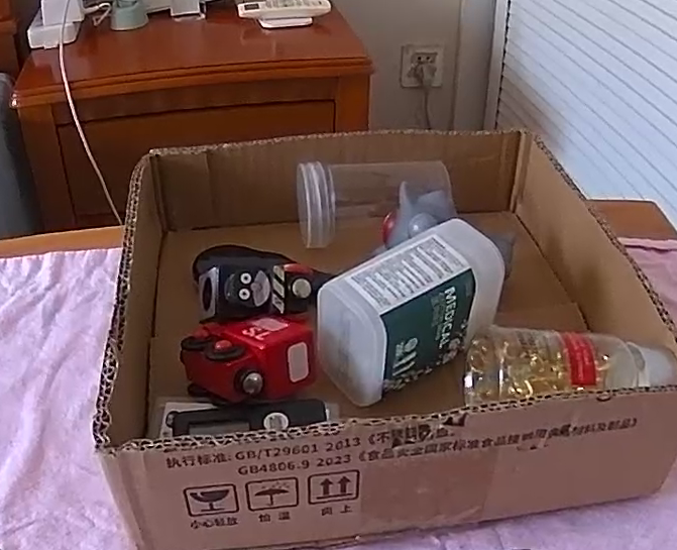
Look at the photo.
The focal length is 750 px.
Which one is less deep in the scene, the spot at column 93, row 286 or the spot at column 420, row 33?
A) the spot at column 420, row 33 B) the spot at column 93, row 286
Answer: B
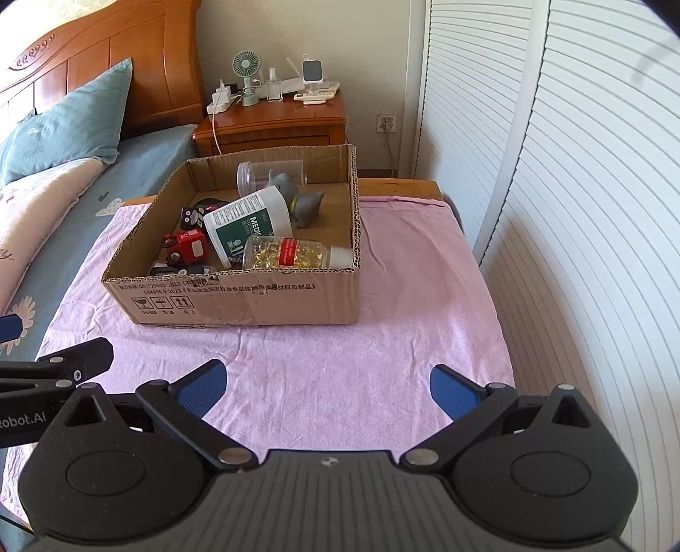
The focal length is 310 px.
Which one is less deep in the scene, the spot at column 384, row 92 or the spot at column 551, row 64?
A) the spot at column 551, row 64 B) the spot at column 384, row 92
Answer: A
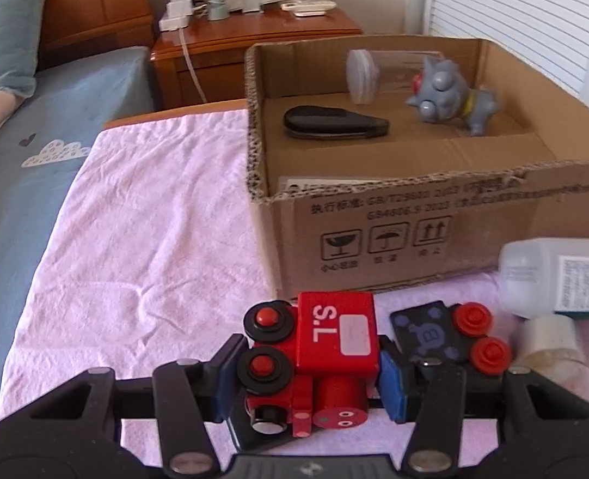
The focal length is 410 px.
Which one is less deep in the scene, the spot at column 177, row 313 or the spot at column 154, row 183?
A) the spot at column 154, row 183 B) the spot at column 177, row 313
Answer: B
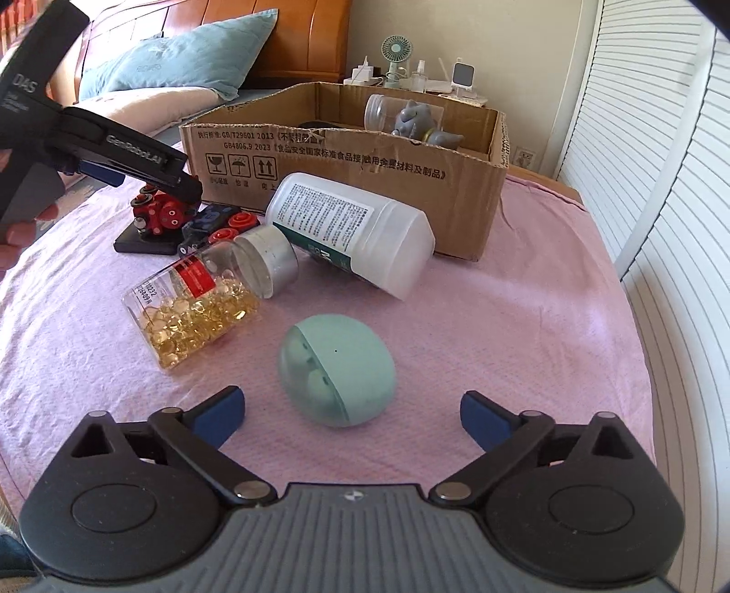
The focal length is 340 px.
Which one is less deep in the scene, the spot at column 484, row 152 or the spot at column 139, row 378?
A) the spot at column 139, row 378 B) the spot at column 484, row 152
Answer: A
